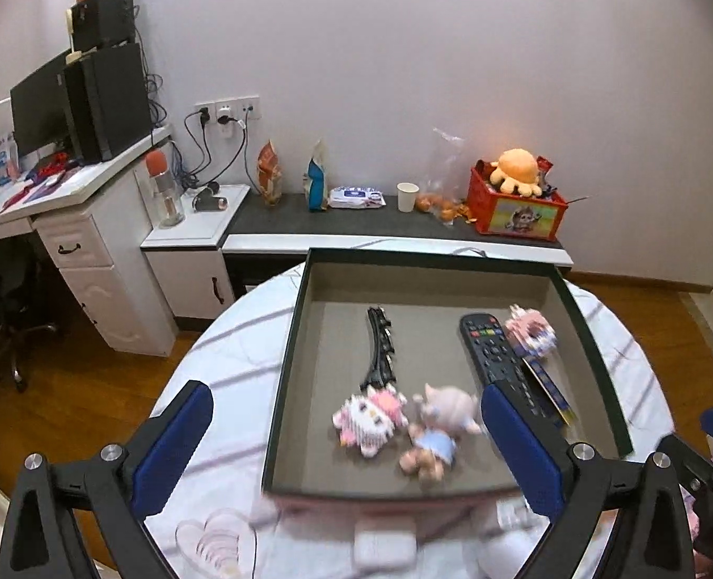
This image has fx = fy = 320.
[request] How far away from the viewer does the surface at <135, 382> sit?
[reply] 0.999 meters.
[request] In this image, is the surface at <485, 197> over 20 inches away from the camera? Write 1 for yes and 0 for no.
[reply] 1
